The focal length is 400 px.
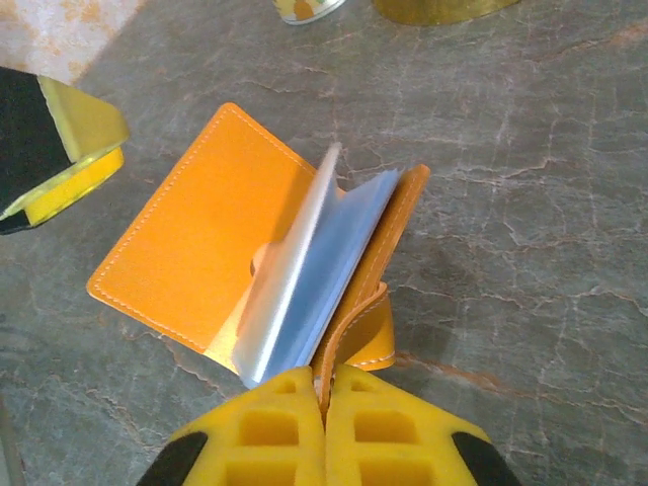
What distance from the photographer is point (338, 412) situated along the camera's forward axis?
0.069 m

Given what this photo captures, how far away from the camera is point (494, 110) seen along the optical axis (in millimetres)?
190

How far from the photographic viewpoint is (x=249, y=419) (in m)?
0.070

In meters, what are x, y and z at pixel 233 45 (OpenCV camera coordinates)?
(-0.083, -0.170, 0.344)

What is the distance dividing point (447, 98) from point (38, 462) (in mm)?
304

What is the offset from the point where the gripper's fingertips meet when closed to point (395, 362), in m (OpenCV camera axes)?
(0.027, 0.014, 0.065)

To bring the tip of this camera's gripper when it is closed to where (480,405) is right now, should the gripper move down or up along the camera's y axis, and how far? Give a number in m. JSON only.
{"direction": "down", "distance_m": 0.023}

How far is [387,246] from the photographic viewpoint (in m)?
0.120

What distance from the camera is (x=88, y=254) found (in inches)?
11.80

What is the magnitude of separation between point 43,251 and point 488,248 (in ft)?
1.162

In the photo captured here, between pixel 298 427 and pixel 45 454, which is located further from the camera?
pixel 45 454

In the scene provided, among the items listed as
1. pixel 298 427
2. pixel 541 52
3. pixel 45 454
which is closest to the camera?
pixel 298 427

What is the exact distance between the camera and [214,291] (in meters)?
0.177

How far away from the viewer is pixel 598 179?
0.505 feet

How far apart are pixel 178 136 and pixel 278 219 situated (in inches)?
6.94

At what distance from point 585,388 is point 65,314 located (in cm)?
31.0

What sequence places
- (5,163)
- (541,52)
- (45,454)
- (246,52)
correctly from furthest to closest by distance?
(246,52) → (45,454) → (541,52) → (5,163)

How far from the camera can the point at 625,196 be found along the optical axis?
147mm

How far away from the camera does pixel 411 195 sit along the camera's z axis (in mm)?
124

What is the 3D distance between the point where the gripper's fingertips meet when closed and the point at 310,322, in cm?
3.5

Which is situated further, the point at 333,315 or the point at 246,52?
the point at 246,52

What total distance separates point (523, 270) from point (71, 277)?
30.6 cm

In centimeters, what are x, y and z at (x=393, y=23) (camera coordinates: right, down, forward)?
(4.3, -14.1, 25.7)

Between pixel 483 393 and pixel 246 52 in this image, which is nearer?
pixel 483 393

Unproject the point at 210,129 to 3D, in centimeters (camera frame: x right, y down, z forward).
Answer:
(-5.3, -4.9, 17.6)

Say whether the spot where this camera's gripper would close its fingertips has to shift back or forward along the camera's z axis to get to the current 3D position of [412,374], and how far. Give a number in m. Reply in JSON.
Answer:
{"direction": "forward", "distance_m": 0.060}

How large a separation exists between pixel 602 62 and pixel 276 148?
6.00 inches
